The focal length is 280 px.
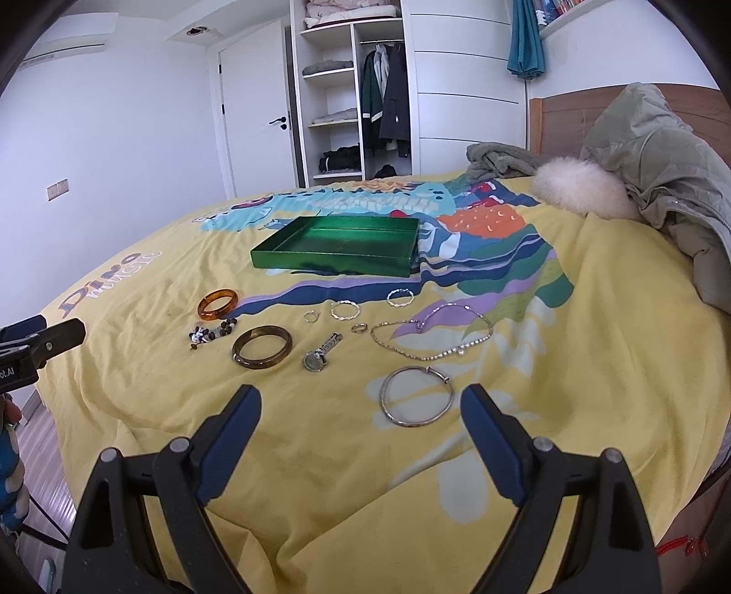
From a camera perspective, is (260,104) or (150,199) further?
(260,104)

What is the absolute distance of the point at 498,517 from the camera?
140 mm

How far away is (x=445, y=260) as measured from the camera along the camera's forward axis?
1.517 feet

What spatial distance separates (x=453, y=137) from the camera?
4.614 feet

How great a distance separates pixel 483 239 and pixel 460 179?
0.703m

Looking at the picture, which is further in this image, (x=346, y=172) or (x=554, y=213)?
(x=346, y=172)

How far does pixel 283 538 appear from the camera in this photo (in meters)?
0.151

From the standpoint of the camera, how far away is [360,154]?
5.579ft

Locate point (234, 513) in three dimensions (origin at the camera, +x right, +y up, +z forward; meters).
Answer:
(-0.103, -0.165, 0.162)

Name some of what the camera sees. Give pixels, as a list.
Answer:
- silver hoop (417, 395)

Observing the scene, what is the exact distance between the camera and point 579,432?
0.141 m

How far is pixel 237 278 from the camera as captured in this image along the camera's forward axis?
0.492 metres

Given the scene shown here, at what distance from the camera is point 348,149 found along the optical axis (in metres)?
1.726

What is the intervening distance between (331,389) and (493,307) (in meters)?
0.229

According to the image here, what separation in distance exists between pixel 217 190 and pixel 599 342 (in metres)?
2.976

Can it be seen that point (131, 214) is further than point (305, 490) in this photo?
Yes

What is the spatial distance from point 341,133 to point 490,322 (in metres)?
2.175

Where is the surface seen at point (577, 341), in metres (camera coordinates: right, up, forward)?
(0.198, -0.031, 0.201)
